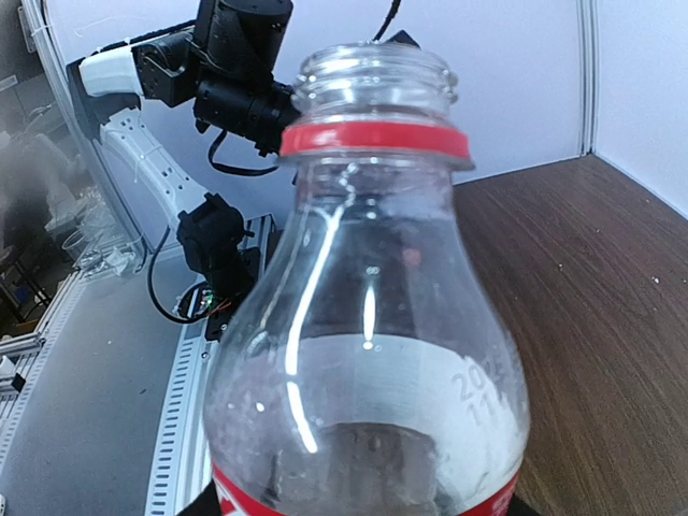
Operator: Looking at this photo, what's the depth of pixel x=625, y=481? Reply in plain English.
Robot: Roughly 21cm from the viewpoint.
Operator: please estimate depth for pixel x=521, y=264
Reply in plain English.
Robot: I'd say 45cm.
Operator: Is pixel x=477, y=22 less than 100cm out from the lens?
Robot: Yes
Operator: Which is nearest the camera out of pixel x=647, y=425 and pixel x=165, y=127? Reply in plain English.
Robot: Pixel x=647, y=425 is in front.
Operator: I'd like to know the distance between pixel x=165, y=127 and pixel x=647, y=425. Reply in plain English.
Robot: Around 81cm.
